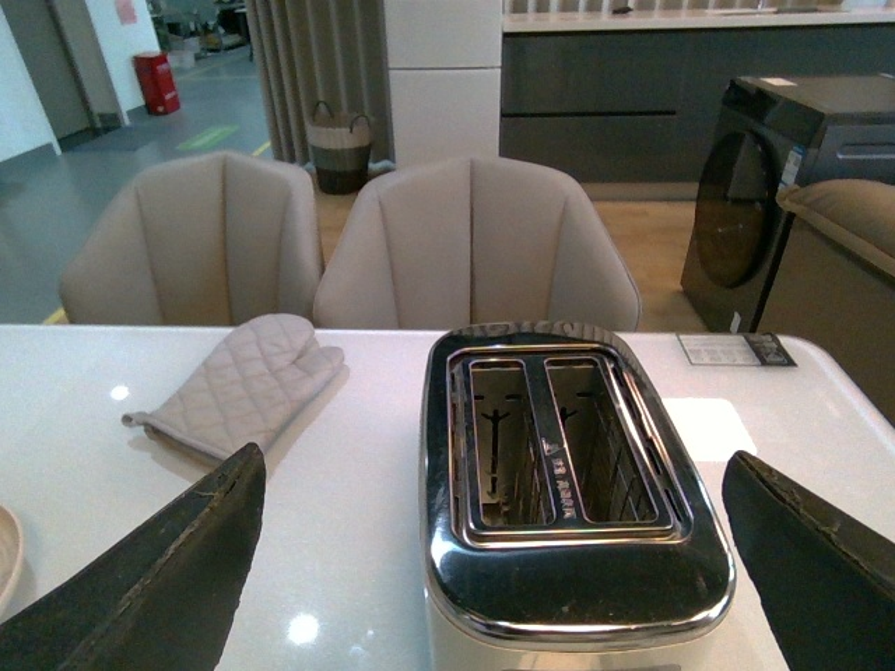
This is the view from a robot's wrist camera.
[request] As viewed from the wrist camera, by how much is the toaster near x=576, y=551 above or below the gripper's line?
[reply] 15.1 cm down.
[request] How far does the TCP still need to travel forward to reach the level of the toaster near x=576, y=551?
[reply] 10.5 cm.
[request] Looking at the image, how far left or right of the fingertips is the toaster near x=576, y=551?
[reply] 5.4 cm to the right.
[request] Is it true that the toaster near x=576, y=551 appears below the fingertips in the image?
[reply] Yes.
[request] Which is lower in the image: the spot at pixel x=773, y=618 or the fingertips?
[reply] The spot at pixel x=773, y=618.
